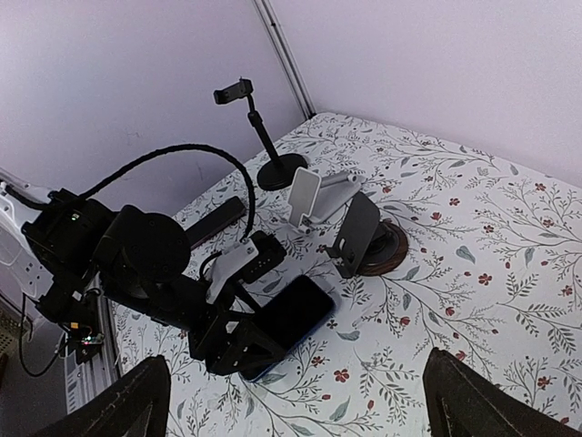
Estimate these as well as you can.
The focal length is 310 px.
From the camera's viewpoint, the farther of pixel (526, 91) and pixel (125, 237) is pixel (526, 91).
Comparing how far pixel (134, 370) and pixel (462, 218) are from the camera, the farther is pixel (462, 218).
Measured from the camera, the dark phone stand at (363, 238) is 37.3 centimetres away.
The depth of pixel (182, 387) is 36.1 centimetres.
